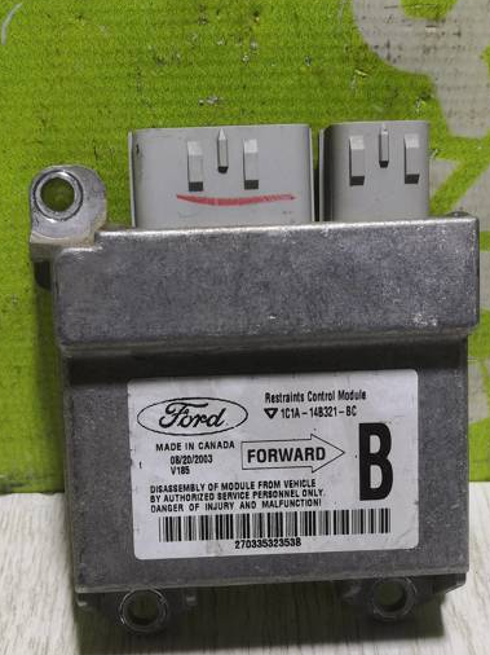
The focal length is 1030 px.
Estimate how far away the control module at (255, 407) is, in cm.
27.2
